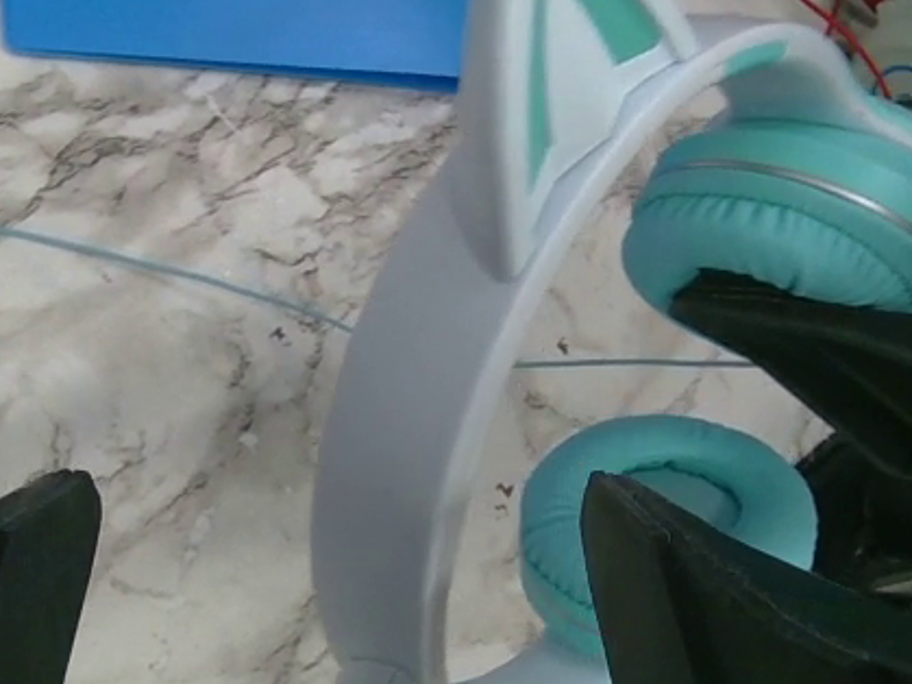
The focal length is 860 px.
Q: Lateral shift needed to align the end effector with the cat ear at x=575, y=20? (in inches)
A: Maybe 1.4 in right.
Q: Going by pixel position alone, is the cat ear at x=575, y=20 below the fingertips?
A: No.
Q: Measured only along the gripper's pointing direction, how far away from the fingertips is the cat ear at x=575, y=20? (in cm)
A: Looks like 3.4 cm.
